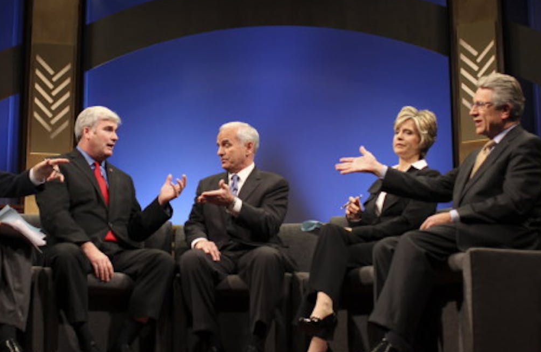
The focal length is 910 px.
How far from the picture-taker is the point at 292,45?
5.67 metres

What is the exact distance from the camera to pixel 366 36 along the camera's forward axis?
5596 millimetres

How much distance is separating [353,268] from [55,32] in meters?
2.64

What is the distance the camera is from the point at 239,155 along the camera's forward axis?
4477mm

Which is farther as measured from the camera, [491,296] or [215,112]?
[215,112]

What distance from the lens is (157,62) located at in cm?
573

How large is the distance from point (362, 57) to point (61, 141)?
191 cm

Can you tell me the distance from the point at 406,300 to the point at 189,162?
8.44ft

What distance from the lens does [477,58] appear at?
5.21 m

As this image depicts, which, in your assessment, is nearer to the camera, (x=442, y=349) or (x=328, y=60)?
(x=442, y=349)

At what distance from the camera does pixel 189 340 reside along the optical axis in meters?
4.06

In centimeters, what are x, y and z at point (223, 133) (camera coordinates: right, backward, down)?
(-24, -451, -21)

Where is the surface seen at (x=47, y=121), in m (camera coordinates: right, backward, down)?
(-1.34, -5.41, -0.33)

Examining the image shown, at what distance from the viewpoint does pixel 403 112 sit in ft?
14.3

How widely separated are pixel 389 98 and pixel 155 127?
147 centimetres

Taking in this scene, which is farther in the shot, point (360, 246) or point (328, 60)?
point (328, 60)

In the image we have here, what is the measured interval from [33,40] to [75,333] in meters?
2.34

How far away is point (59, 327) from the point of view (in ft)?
12.7

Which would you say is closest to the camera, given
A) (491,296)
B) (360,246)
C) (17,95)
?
(491,296)

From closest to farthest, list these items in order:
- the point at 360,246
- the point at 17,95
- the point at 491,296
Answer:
the point at 491,296, the point at 360,246, the point at 17,95

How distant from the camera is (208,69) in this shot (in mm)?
5724

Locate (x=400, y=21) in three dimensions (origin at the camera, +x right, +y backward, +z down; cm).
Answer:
(79, -552, -94)

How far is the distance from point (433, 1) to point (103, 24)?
2.06 m
